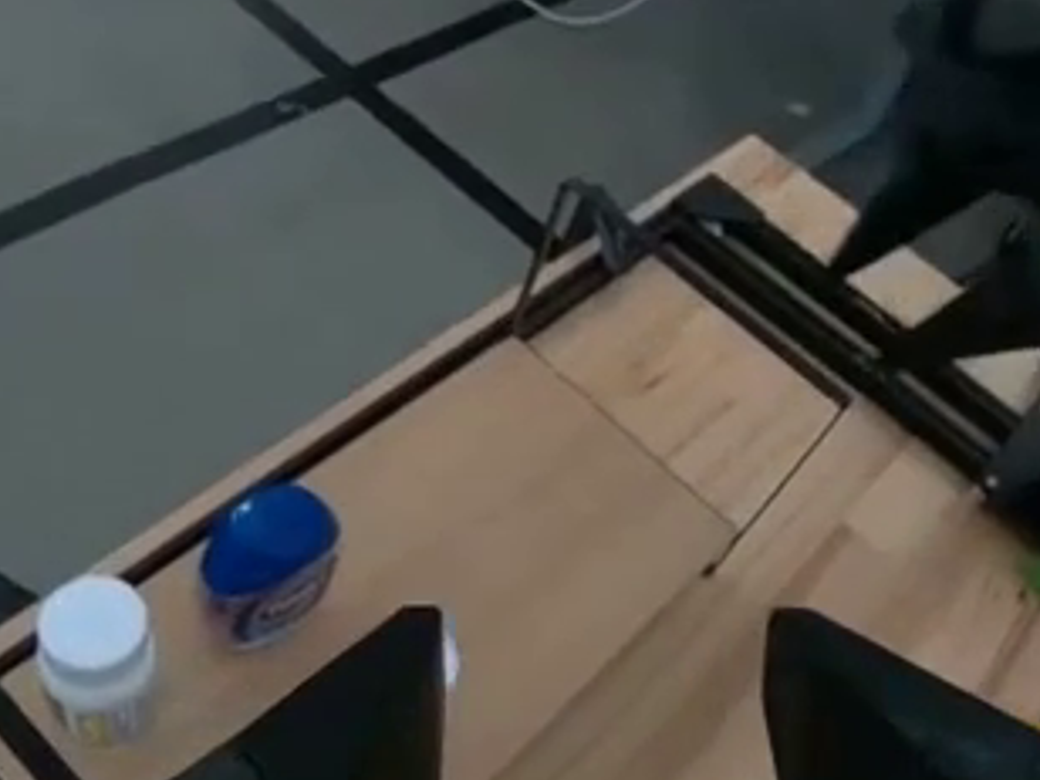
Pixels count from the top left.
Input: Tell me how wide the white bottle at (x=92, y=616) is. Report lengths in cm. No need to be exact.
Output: 4cm.
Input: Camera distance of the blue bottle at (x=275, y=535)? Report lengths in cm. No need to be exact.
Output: 50cm.
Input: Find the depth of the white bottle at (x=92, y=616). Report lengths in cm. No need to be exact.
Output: 45cm.
